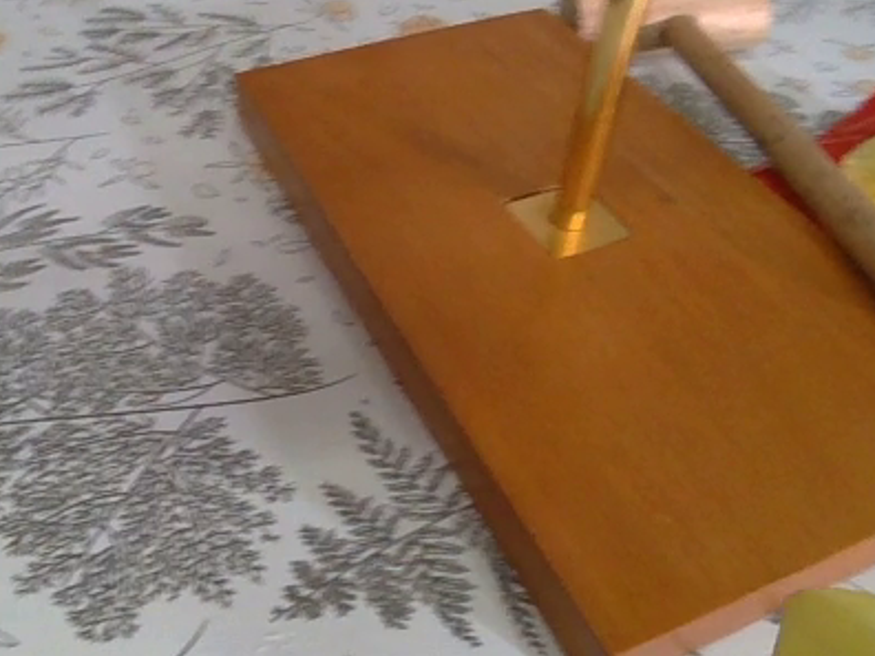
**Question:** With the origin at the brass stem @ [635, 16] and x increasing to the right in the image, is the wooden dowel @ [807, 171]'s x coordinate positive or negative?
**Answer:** Positive

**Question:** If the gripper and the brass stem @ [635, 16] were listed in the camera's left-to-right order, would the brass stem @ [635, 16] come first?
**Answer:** No

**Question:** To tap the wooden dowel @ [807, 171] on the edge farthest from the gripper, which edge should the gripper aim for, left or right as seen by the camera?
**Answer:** Right

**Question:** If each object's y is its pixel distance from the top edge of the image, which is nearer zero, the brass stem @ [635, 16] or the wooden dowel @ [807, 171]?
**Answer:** The brass stem

